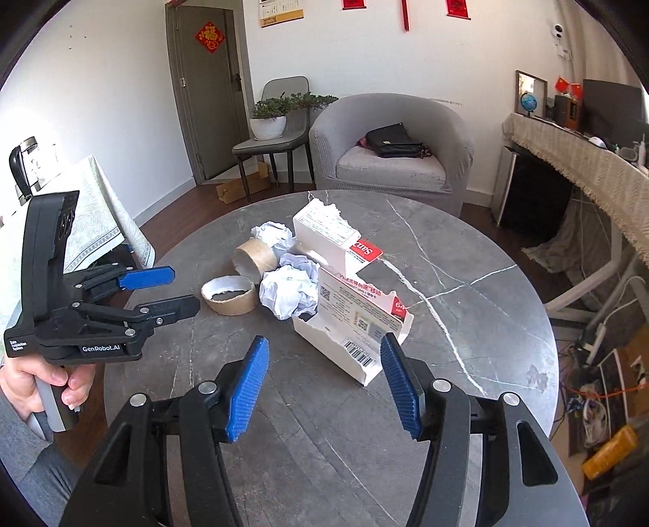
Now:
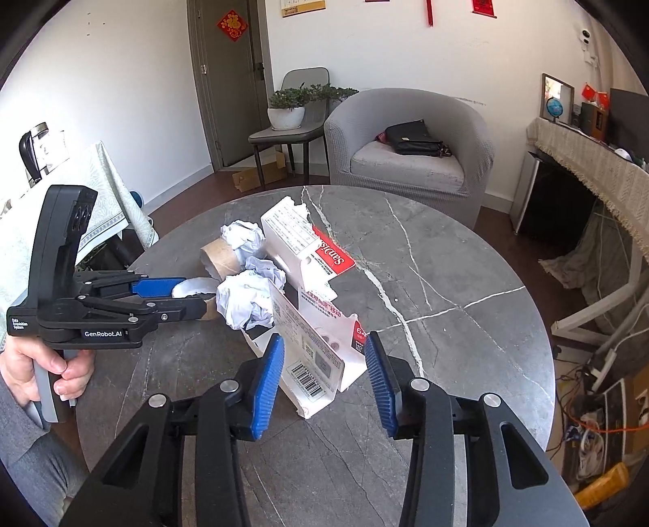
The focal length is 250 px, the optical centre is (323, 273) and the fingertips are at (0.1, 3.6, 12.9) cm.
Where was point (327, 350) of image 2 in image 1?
[385, 317]
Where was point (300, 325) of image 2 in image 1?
[356, 302]
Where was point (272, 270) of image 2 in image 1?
[309, 263]
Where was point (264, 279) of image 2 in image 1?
[303, 272]
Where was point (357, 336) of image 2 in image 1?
[395, 310]
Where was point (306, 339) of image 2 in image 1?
[361, 314]
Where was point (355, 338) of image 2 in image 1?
[393, 312]
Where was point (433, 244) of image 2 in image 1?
[436, 236]
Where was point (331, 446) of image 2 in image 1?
[391, 406]
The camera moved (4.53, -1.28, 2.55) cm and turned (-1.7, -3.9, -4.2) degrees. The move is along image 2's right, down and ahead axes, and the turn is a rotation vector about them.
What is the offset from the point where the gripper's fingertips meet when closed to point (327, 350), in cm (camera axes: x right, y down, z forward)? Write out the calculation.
Match in image 1: (385, 317)
Lens distortion: small
Without the rotation = (385, 317) rotated by (1.7, 3.9, 4.2) degrees = (400, 315)
Shift in x = 400 - 327 = 73 px
Pixels from centre = 400 - 323 = 77 px
Depth = (focal length × move right - pixels from centre × move ahead) / shift = (250 × 4.53 - 77 × 2.55) / 73 = (1132.5 - 196.35) / 73 = 936.15 / 73 = 12.8 cm
Right of the camera ≈ 0.2 cm
Down from the camera ≈ 4.1 cm
Offset = (right, down, depth) - fingertips = (0.2, 4.1, 12.8) - (0.1, 3.6, 12.9) = (0.1, 0.5, -0.1) cm
Would the fingertips close on that exact spot? yes
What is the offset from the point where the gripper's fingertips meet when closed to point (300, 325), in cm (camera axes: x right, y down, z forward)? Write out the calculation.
Match in image 1: (356, 302)
Lens distortion: small
Without the rotation = (356, 302) rotated by (1.7, 3.9, 4.2) degrees = (371, 298)
Shift in x = 371 - 300 = 71 px
Pixels from centre = 371 - 323 = 48 px
Depth = (focal length × move right - pixels from centre × move ahead) / shift = (250 × 4.53 - 48 × 2.55) / 71 = (1132.5 - 122.4) / 71 = 1010.1 / 71 = 14.2 cm
Right of the camera = (x - centre x) × depth / focal length = (300 - 323) × 14.2 / 250 = -1.3 cm
Down from the camera = (y - centre y) × depth / focal length = (325 - 273) × 14.2 / 250 = 3.0 cm
Offset = (right, down, depth) - fingertips = (-1.3, 3.0, 14.2) - (0.1, 3.6, 12.9) = (-1.4, -0.6, 1.3) cm
Would the fingertips close on that exact spot? maybe
